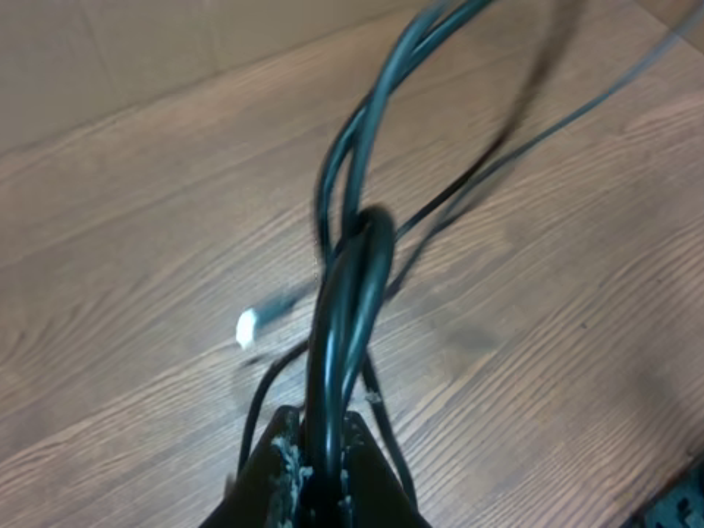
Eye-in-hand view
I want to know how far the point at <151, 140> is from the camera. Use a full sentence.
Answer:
The distance between the camera and the point at <151, 140> comes out to 63.6 cm.
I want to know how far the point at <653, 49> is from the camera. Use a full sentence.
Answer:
The distance between the camera and the point at <653, 49> comes out to 82.9 cm.
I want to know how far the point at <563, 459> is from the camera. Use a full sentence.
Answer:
The distance between the camera and the point at <563, 459> comes out to 50.7 cm.
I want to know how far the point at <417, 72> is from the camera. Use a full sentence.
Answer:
The distance between the camera and the point at <417, 72> comes out to 74.6 cm.
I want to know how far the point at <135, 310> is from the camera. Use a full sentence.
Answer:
The distance between the camera and the point at <135, 310> comes out to 52.7 cm.
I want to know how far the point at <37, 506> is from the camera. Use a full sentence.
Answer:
The distance between the camera and the point at <37, 506> comes out to 43.2 cm.
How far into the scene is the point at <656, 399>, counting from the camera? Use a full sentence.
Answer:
The z-distance from the camera to the point at <656, 399> is 54.7 cm.
